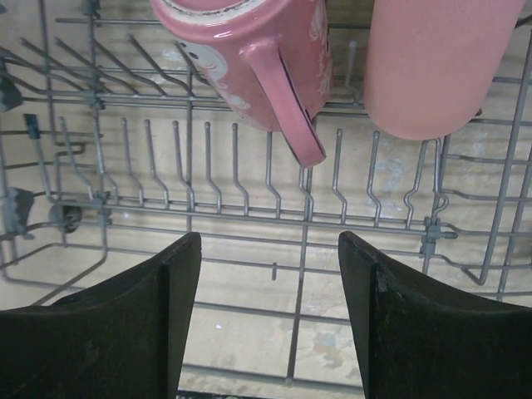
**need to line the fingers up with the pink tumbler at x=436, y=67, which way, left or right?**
right

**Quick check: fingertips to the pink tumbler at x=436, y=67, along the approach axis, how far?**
8.8 cm

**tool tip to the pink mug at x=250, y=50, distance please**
8.9 cm

